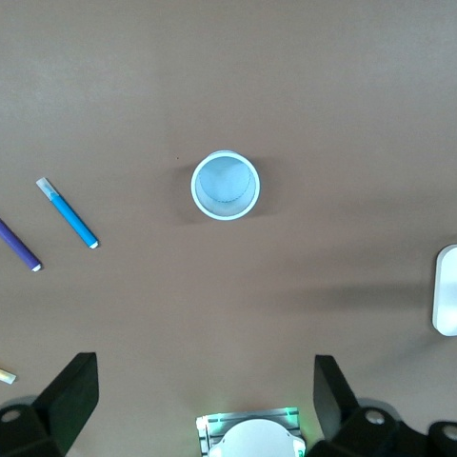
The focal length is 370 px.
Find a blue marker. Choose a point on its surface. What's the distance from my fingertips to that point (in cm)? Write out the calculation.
Where the fingertips would meet: at (210, 364), depth ~ 16.4 cm
Blue marker: at (70, 216), depth ~ 58.1 cm
Forward = object depth - fingertip depth = 58.1 - 16.4 = 41.7 cm
Right of the fingertips ~ -24.8 cm
Down from the fingertips ~ -8.1 cm
Straight-line distance = sqrt(forward**2 + right**2 + down**2) = sqrt(41.7**2 + (-24.8)**2 + (-8.1)**2) = 49.2 cm
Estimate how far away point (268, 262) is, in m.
0.619
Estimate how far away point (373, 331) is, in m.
0.662
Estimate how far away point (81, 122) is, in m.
0.549
